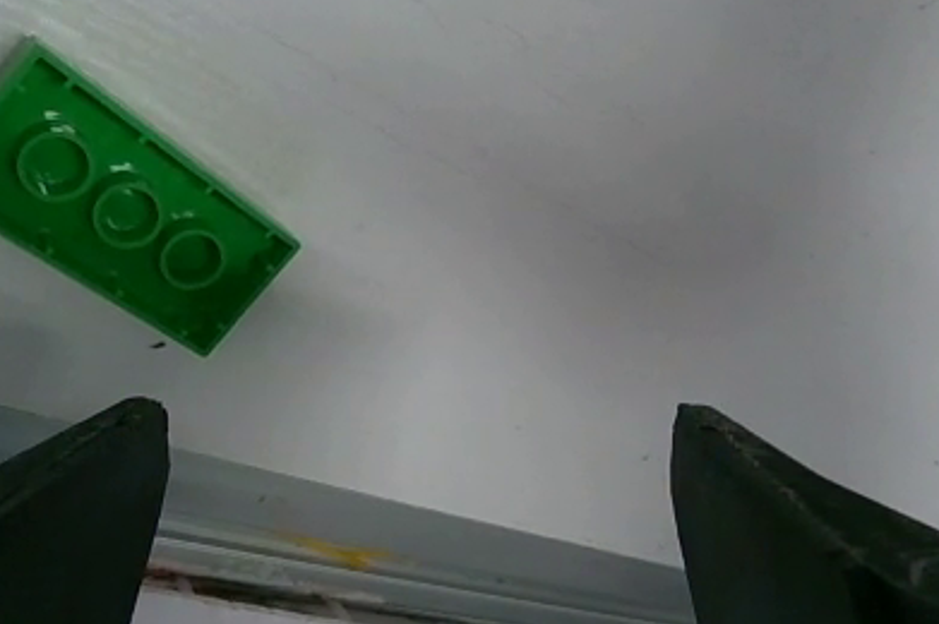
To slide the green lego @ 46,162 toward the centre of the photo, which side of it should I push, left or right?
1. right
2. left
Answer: 2. left
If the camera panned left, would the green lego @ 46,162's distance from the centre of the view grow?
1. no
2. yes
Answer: 1. no
